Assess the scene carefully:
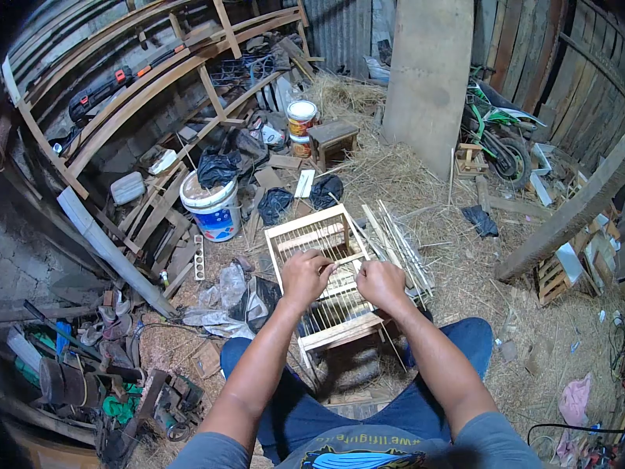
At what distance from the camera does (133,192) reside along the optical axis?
35.53 inches

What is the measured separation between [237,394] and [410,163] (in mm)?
1403

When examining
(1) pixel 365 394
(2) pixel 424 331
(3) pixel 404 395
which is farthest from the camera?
(1) pixel 365 394

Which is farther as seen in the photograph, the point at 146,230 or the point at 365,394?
the point at 146,230

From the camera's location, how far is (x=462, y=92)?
101.1 centimetres

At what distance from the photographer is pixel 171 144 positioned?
5.079 feet

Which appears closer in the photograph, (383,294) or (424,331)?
(424,331)

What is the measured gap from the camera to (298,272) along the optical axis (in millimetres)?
470

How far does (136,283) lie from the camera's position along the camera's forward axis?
0.83m

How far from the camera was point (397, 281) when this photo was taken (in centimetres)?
43.5

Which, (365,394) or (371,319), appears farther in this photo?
(365,394)

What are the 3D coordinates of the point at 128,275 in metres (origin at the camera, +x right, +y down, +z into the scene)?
(-0.799, 0.167, 0.804)

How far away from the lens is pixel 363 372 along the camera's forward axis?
2.899 ft

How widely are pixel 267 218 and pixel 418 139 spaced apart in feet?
3.40

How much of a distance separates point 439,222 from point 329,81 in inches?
54.12

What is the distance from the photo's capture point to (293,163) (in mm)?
1592

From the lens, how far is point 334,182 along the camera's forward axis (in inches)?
53.74

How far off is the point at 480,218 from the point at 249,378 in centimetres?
135.0

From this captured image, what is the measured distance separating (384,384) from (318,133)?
1349 millimetres

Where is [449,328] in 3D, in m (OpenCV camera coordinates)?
(0.371, 0.257, 0.544)

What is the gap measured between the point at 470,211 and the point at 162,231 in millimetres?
1827

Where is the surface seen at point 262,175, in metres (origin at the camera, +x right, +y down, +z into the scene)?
(-0.329, -0.382, 1.516)

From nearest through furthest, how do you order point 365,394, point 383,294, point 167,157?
point 383,294
point 365,394
point 167,157
